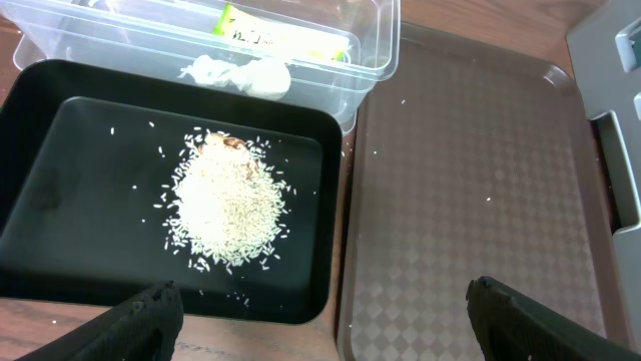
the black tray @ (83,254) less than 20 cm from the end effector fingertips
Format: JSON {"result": false}
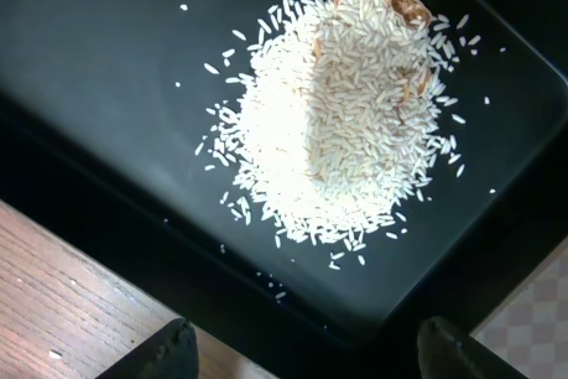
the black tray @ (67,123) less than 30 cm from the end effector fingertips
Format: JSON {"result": true}
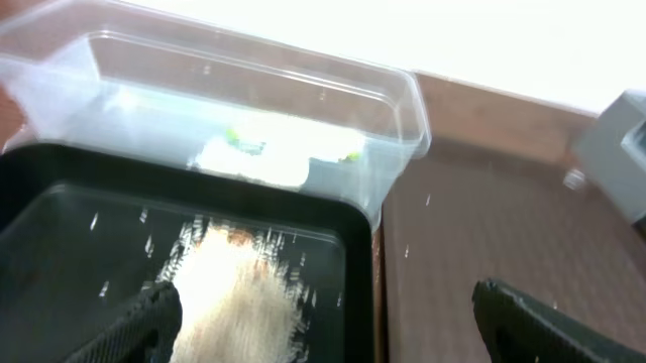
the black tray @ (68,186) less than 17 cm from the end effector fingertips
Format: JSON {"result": false}
